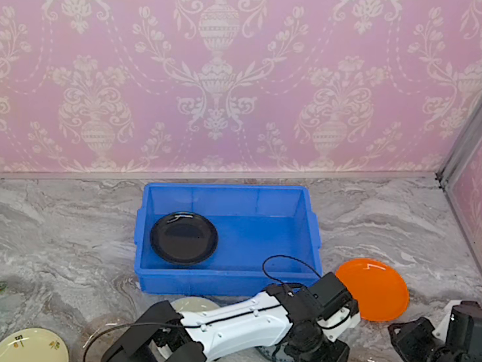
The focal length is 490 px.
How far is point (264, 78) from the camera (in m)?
1.054
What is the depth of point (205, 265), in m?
1.073
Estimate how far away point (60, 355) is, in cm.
92.0
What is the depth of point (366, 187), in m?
1.216
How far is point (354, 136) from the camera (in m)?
1.179
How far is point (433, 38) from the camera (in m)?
0.980
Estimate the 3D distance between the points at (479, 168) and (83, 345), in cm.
98.5
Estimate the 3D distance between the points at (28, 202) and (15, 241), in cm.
12.4
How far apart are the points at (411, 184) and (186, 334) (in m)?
0.877
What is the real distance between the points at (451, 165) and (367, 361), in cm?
59.4
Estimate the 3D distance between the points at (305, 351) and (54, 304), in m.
0.515
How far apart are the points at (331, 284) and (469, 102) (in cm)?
64.9
